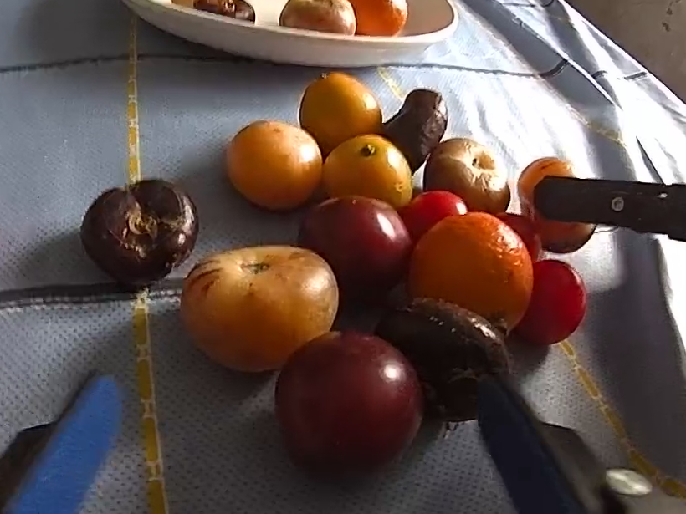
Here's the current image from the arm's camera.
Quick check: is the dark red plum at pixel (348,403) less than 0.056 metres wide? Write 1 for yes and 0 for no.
1
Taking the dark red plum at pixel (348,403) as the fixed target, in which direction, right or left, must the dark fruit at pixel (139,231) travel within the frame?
right
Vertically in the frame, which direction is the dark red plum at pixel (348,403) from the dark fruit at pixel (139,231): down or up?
down
